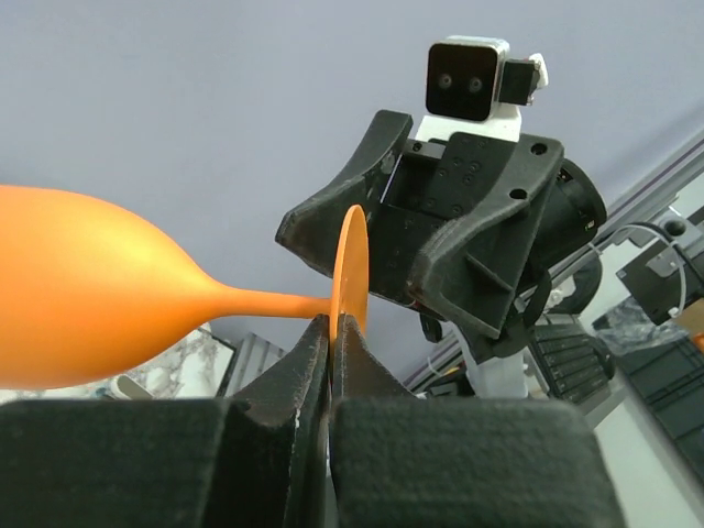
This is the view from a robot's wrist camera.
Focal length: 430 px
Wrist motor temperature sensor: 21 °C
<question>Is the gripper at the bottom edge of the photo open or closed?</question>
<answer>It is closed, with its fingertips pinched together.</answer>
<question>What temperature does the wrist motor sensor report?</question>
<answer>21 °C</answer>
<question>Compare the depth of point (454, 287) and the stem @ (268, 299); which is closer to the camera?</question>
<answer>The stem @ (268, 299)</answer>
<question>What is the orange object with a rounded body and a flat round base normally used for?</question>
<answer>It is normally used for drinking wine or other beverages.</answer>
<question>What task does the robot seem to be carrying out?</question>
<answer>It seems to be holding and moving an orange goblet, perhaps passing it between two grippers.</answer>
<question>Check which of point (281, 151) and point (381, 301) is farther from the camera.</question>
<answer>Point (381, 301)</answer>
